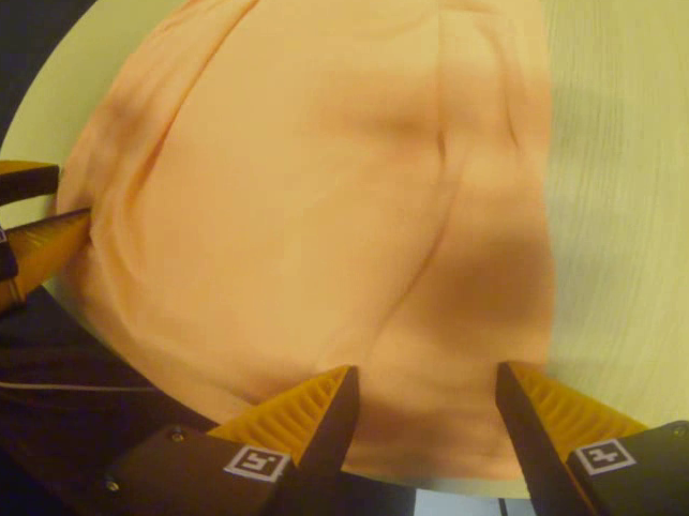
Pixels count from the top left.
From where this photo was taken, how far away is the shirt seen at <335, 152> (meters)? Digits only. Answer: 0.147
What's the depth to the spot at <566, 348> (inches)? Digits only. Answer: 4.9
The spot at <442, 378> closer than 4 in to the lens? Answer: No
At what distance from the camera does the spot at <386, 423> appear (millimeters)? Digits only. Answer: 141
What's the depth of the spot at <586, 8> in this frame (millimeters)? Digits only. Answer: 122
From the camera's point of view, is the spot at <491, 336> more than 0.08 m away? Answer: Yes
